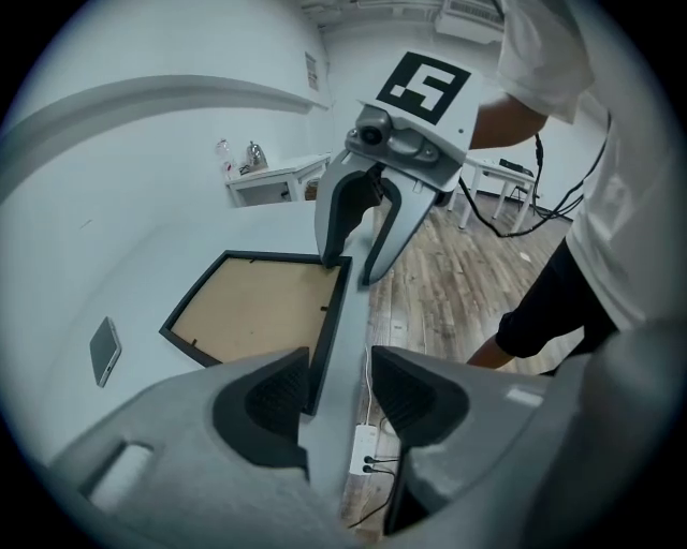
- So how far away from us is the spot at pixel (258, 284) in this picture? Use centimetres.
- 16.4 cm
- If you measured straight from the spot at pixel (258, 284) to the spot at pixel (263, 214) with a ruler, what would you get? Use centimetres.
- 23.7 cm
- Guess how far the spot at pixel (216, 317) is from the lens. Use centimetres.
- 14.0 cm
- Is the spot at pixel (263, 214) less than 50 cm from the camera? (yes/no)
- Yes
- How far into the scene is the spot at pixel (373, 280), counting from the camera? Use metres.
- 0.141 m
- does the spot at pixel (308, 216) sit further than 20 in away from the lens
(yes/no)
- No
